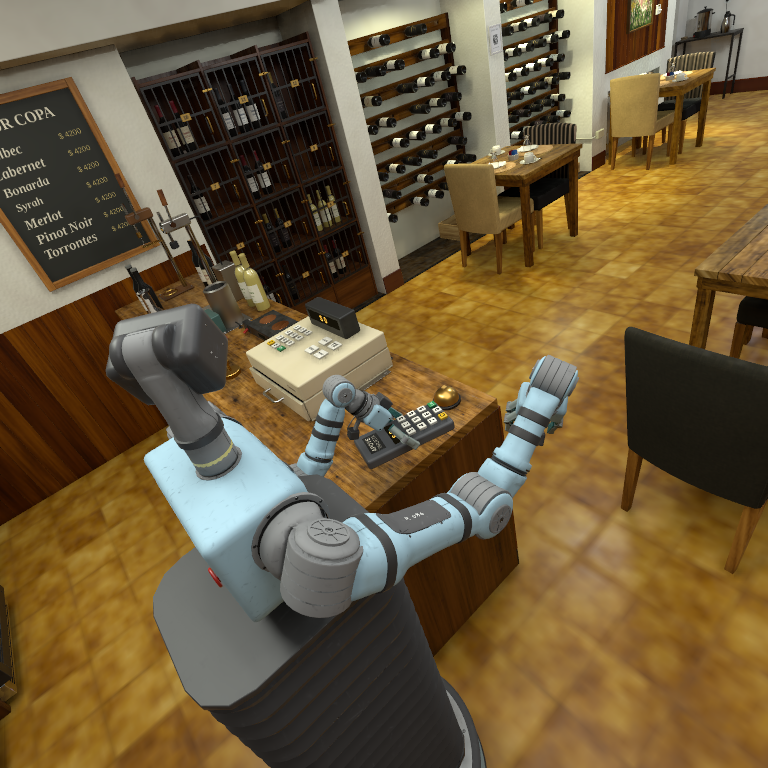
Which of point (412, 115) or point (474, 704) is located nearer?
point (474, 704)

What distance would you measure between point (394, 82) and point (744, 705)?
4677 mm

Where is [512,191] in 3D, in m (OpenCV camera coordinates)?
(1.179, -1.766, 4.353)

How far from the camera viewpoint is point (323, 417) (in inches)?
41.60

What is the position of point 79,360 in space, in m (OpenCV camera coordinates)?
(-1.908, -0.147, 2.973)

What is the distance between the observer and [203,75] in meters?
2.962

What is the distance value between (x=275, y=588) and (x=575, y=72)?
6442 millimetres

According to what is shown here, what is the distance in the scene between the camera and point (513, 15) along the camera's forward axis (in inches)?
192.22

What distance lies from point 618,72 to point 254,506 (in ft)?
22.321

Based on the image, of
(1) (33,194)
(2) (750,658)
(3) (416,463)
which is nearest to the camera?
(3) (416,463)

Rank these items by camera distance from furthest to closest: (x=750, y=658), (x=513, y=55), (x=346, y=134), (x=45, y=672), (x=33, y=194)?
1. (x=513, y=55)
2. (x=346, y=134)
3. (x=33, y=194)
4. (x=45, y=672)
5. (x=750, y=658)

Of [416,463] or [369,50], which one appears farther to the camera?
[369,50]

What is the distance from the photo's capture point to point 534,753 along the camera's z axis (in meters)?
1.471

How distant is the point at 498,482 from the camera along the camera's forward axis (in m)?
0.747

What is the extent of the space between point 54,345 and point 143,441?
87.0cm

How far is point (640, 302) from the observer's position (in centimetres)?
329.9

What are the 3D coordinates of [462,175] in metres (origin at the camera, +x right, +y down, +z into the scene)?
(0.631, -1.676, 3.815)

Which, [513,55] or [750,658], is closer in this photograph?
[750,658]

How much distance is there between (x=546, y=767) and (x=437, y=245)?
446.4cm

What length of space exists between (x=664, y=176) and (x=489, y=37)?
7.963ft

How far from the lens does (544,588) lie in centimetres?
187.2

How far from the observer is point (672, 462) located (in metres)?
1.687

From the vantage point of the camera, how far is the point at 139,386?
0.596 m
